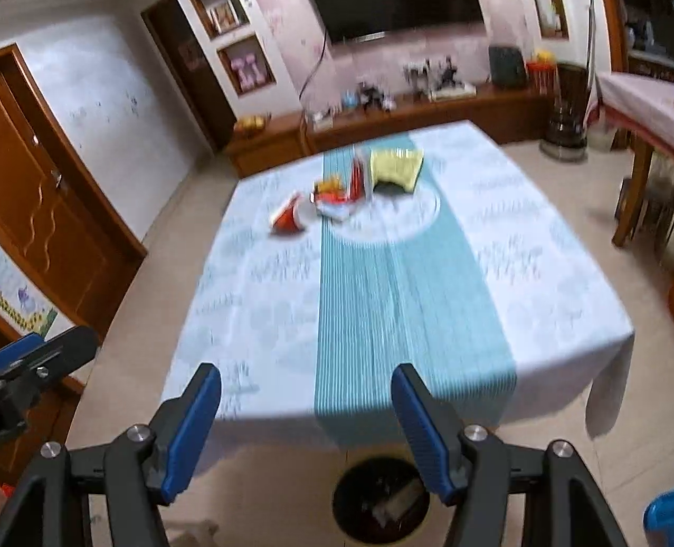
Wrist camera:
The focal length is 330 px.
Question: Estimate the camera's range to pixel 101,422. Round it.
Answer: 117 centimetres

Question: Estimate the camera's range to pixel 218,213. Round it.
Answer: 227 centimetres

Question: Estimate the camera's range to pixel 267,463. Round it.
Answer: 91 centimetres

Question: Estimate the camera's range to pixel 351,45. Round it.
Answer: 176 centimetres

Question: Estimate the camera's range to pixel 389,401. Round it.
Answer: 32 centimetres

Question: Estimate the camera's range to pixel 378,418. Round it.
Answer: 33 centimetres

